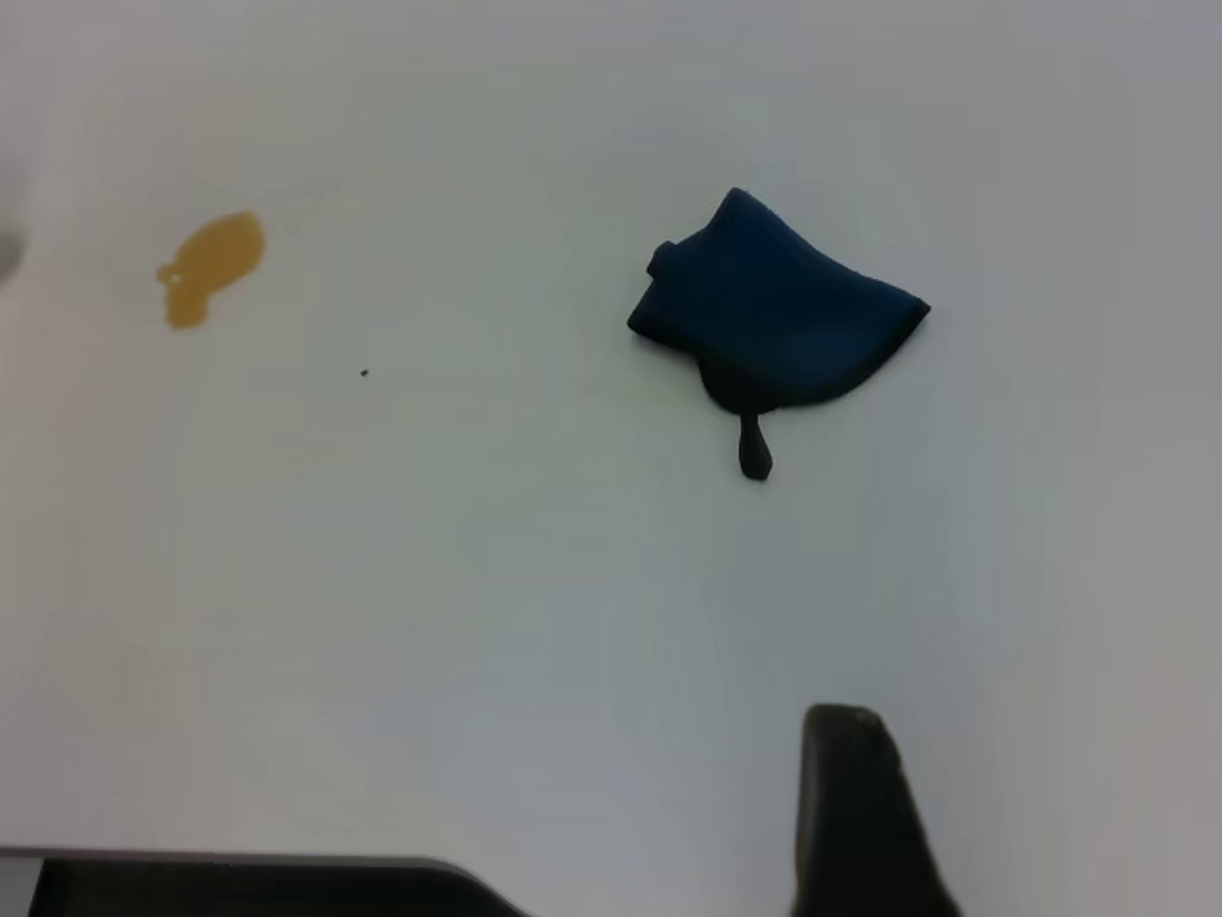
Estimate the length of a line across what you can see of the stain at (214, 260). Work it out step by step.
True span ≈ 7.4 cm
Opposite edges: (166, 310), (256, 219)
Span in the image = √((256 − 166)² + (310 − 219)²) = 128 px
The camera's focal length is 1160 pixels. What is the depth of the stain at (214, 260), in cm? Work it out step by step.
Distance from the camera = focal length × true span ÷ span in the image = 1160 × 7.4 ÷ 128 = 67.1 cm
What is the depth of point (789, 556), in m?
0.53
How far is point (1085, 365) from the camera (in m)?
0.57
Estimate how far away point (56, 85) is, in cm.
73.4
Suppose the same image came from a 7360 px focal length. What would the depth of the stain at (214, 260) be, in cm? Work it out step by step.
Distance from the camera = focal length × true span ÷ span in the image = 7360 × 7.4 ÷ 128 = 425.5 cm
